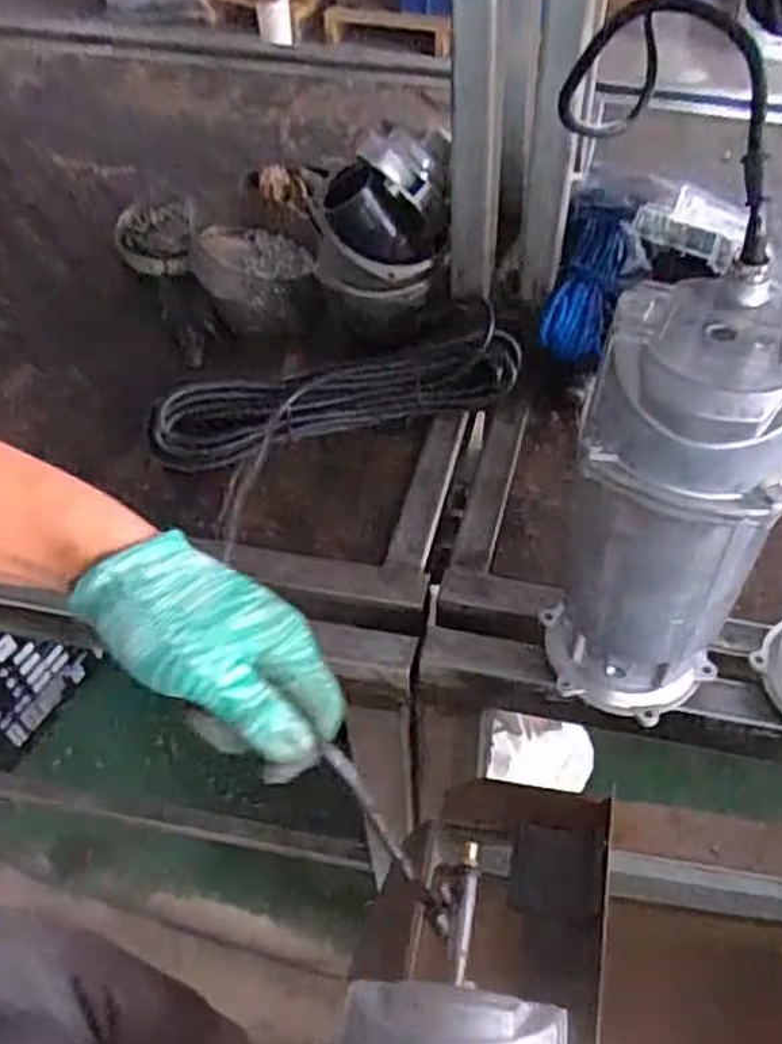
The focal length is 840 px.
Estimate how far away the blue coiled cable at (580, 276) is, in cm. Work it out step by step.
Edge pixels: (610, 205), (561, 365)
True size ≈ 17.3 cm
Size in the image = √((610 − 561)² + (365 − 205)²) = 167 px
Depth = focal length × true size ÷ size in the image = 840 × 17.3 ÷ 167 = 87.0 cm
